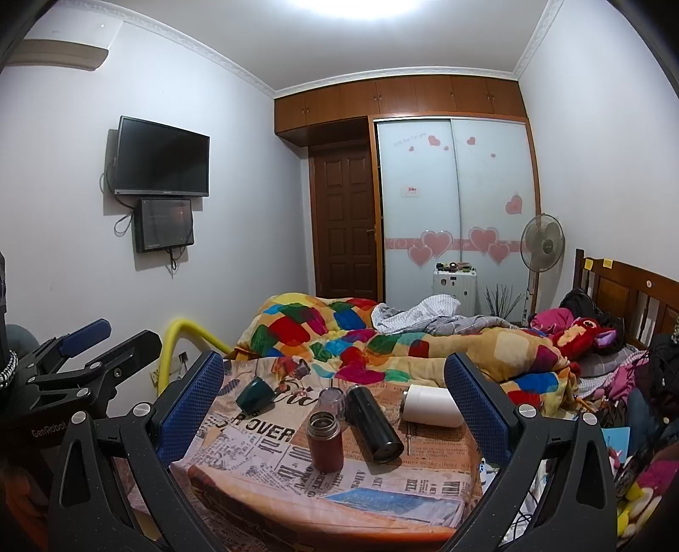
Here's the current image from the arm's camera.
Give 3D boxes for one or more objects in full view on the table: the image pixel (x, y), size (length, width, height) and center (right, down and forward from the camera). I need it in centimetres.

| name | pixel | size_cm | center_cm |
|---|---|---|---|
| red thermos bottle | [324, 433] | [5.5, 4.2, 12.6] | [-1.9, 29.8, 38.9] |
| black thermos bottle | [362, 411] | [17.5, 5.9, 6.5] | [6.3, 30.6, 46.6] |

